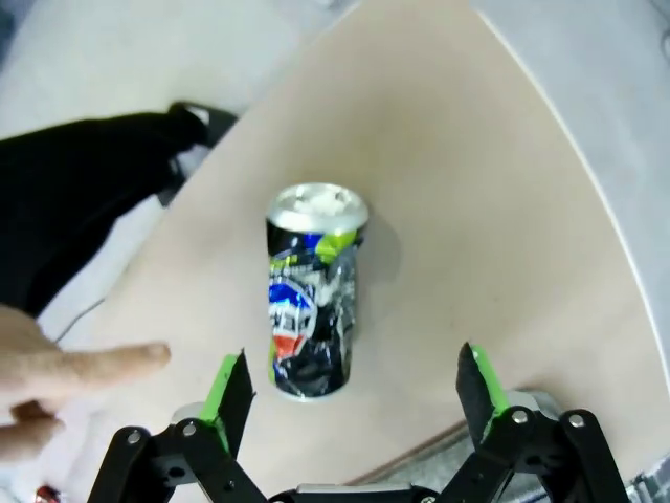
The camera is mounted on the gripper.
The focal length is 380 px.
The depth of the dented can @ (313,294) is 18.8 centimetres.
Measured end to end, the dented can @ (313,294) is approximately 12.1 centimetres.
